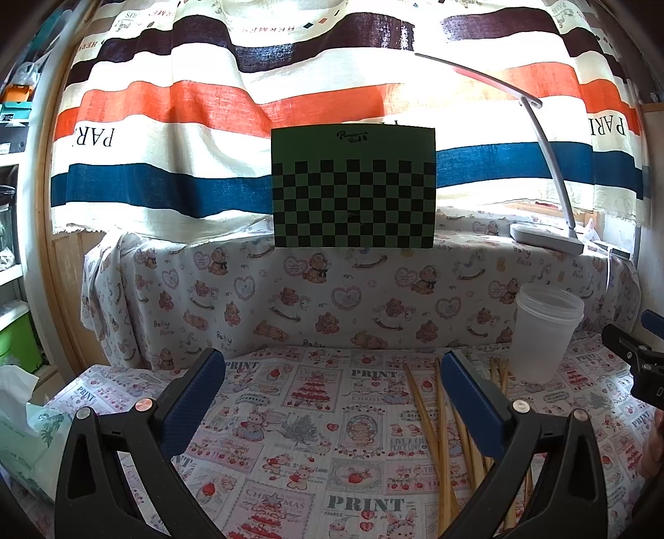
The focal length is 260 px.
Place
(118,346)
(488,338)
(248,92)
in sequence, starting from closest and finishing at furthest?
1. (248,92)
2. (488,338)
3. (118,346)

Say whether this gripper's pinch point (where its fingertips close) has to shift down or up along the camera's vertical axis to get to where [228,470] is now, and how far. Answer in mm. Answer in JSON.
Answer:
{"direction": "down", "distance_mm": 120}

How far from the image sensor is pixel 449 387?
93mm

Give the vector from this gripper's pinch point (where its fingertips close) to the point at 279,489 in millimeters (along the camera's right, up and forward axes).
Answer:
(-37, -122, 7)

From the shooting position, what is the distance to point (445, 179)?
0.36 m

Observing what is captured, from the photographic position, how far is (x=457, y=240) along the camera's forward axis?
12.01 inches

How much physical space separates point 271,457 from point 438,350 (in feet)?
0.82

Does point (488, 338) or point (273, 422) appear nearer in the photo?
point (273, 422)

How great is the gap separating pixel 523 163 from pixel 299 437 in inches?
20.10

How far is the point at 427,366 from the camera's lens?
11.27 inches

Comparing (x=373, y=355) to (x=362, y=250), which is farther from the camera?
(x=373, y=355)

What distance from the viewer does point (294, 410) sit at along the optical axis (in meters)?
0.23

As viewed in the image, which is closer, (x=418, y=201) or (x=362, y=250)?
(x=418, y=201)

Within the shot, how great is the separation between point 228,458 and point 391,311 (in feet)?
0.81

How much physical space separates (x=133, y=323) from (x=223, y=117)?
14.90 inches

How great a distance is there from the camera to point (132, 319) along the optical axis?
1.157 feet

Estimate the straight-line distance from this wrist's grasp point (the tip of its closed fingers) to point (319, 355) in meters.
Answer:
0.20

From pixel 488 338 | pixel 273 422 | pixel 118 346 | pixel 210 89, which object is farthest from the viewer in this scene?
pixel 118 346

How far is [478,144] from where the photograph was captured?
0.33 metres

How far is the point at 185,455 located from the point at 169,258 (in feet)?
0.88

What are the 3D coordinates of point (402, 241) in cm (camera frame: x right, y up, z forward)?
(7.7, 3.8, 26.2)

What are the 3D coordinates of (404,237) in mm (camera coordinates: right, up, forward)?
(78, 42, 261)

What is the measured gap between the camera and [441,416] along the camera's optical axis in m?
0.20

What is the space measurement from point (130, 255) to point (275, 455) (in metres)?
0.36

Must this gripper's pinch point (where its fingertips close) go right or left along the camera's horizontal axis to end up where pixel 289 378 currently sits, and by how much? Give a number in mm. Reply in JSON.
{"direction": "left", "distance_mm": 47}

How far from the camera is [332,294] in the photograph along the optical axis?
309 millimetres

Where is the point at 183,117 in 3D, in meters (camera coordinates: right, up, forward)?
(-0.196, 0.212, 0.249)
